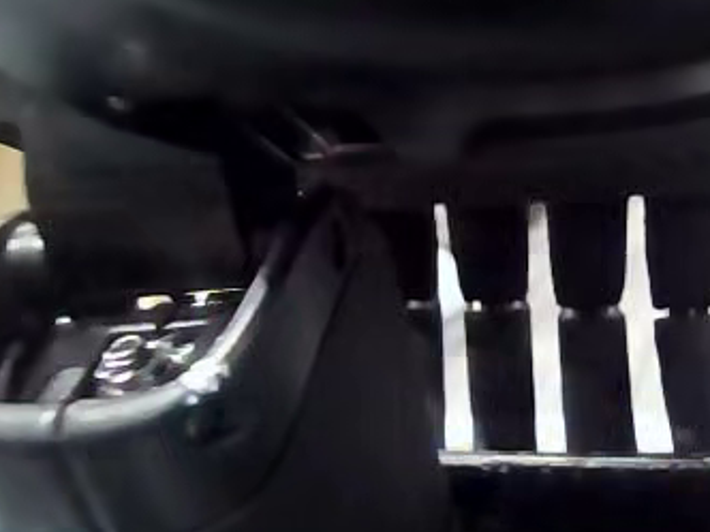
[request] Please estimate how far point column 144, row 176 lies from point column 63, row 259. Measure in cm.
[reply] 1.0 cm.
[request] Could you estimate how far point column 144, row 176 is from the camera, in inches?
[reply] 2.4 in.
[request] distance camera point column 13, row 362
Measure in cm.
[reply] 5.7 cm.
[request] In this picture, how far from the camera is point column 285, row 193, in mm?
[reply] 65 mm.
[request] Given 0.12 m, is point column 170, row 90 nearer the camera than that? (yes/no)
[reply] Yes.
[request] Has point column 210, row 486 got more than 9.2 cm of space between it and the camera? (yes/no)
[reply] No.
